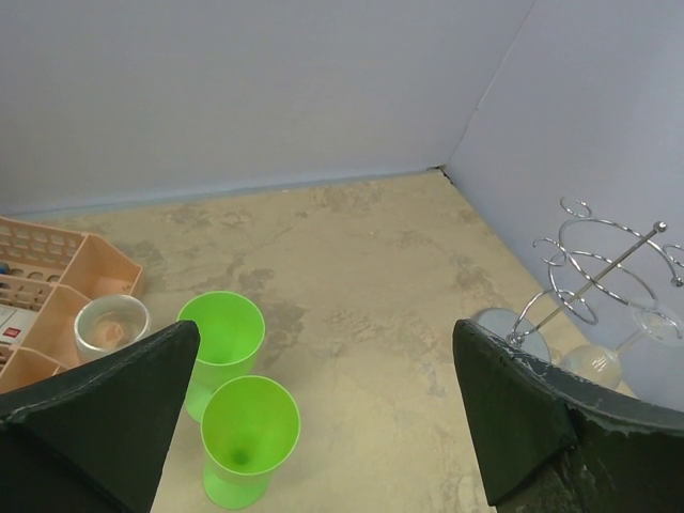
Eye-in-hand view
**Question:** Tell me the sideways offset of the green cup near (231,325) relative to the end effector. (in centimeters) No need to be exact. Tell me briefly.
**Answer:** Something like 12 centimeters to the left.

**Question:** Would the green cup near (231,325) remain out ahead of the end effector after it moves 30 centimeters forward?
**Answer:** No.

